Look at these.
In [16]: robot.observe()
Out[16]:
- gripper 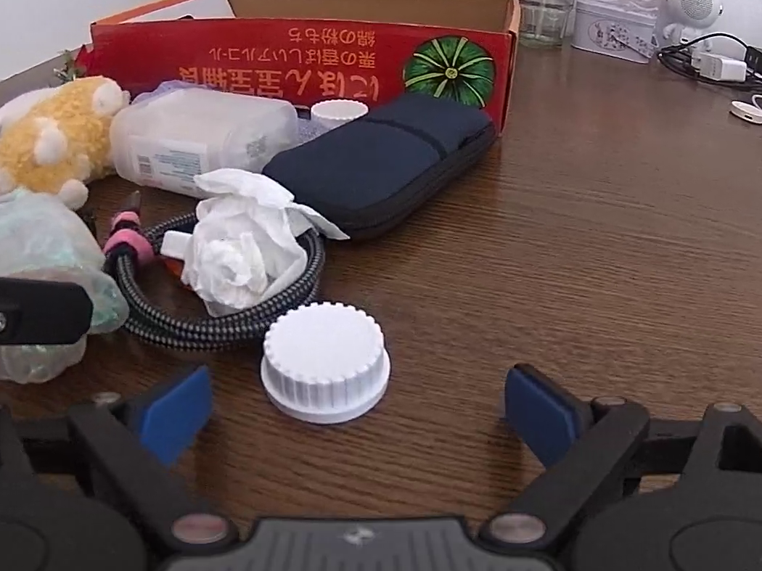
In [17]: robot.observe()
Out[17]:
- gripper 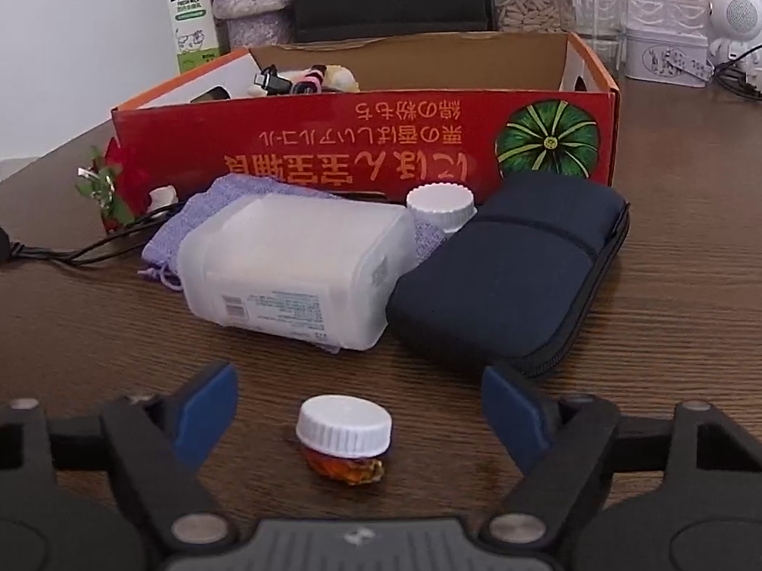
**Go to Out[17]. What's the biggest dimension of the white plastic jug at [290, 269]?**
92 millimetres

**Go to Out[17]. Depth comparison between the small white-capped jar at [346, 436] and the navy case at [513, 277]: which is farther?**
the navy case

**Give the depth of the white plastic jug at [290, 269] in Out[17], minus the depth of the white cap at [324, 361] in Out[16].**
41 millimetres

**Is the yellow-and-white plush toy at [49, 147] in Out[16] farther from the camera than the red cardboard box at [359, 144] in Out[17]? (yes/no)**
no

